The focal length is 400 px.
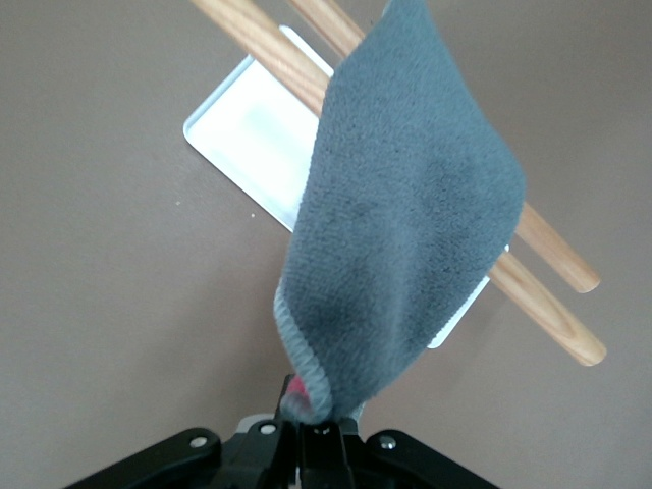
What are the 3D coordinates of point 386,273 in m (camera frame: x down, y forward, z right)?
(0.008, 0.131, 0.019)

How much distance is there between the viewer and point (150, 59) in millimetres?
257

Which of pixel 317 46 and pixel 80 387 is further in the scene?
pixel 317 46

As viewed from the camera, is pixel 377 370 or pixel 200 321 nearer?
pixel 377 370

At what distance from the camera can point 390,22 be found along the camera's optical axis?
0.479ft

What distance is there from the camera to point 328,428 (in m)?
0.118

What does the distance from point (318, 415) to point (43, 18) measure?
0.289 meters

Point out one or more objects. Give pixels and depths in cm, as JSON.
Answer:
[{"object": "towel", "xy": [408, 234], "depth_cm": 13.7}, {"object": "rods", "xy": [267, 49], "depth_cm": 14.4}]

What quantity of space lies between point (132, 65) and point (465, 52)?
243 mm

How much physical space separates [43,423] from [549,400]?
0.375 metres

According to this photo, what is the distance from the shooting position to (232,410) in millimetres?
271

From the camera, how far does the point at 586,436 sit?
33.8 cm

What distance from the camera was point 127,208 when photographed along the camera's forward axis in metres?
0.255

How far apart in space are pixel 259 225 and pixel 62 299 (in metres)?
0.132

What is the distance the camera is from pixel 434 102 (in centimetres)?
14.5

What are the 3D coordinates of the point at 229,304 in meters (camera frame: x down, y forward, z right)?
(0.038, 0.270, -0.068)

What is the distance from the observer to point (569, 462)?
334 millimetres

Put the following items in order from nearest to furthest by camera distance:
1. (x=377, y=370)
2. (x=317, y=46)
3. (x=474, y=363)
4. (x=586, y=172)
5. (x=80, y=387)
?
(x=377, y=370) → (x=80, y=387) → (x=317, y=46) → (x=474, y=363) → (x=586, y=172)
